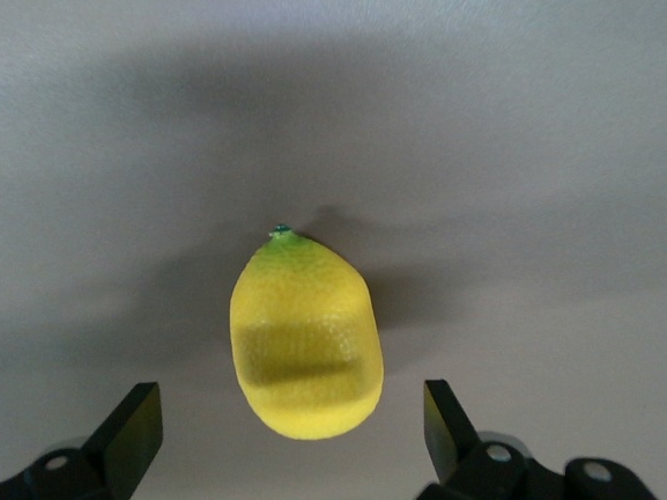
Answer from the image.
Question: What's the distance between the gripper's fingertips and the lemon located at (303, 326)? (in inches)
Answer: 1 inch

